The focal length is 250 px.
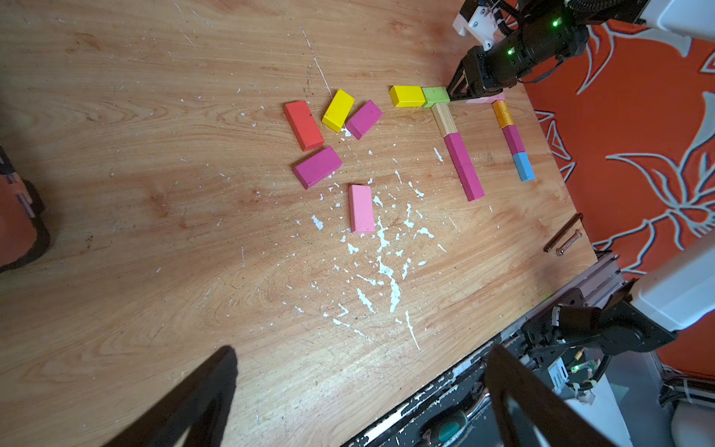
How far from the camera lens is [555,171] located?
0.595m

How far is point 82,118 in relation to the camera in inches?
9.63

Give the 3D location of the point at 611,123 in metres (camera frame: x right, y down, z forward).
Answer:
(0.570, -0.198, 0.568)

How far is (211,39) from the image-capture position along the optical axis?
32.0 cm

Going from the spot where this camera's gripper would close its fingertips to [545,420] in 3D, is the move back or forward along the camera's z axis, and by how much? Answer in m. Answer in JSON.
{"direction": "back", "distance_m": 0.030}

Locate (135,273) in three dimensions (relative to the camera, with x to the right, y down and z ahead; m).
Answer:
(-0.210, 0.050, 0.232)

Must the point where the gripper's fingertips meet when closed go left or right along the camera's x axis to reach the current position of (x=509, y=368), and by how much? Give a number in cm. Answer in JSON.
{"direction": "right", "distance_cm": 4.8}

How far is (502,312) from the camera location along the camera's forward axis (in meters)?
0.411

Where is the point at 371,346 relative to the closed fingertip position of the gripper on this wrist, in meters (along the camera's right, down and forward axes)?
(0.012, 0.100, 0.212)

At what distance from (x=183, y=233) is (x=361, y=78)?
0.333 metres

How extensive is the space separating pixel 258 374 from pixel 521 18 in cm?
56.1

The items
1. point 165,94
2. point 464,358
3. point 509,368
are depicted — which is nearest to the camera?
point 509,368

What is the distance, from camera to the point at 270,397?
25.2 centimetres

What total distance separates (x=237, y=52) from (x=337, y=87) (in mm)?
141

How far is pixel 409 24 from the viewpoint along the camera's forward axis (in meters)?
0.505

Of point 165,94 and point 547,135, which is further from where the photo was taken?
point 547,135

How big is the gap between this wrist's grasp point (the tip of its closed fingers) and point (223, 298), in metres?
0.216

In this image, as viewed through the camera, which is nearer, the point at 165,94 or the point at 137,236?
the point at 137,236

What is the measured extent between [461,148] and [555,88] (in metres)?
0.414

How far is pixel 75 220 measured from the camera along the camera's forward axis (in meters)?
0.224

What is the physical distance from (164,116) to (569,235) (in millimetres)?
741

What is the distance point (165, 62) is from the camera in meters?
0.290

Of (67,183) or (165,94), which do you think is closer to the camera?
(67,183)

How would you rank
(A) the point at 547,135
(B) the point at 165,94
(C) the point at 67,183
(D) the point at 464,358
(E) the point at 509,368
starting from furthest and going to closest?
(A) the point at 547,135 → (D) the point at 464,358 → (B) the point at 165,94 → (C) the point at 67,183 → (E) the point at 509,368

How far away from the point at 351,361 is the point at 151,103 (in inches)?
13.86

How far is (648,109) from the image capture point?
517mm

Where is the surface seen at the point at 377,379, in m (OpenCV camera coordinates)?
(0.019, 0.183, 0.300)
